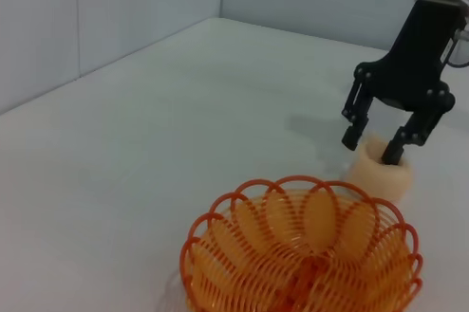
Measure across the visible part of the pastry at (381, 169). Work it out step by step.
Actual size ≈ 4.6 cm
Edge pixels: (356, 156), (410, 185)
Size in the image = √((410 − 356)² + (185 − 156)²) = 61 px
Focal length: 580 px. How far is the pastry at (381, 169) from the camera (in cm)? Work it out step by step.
Depth = focal length × actual size / size in the image = 580 × 4.6 / 61 = 43.7 cm
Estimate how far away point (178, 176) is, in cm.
46.9
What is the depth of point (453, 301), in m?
0.366
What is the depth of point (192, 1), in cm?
85.3
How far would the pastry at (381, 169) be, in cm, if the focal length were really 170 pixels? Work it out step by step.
Depth = focal length × actual size / size in the image = 170 × 4.6 / 61 = 12.8 cm
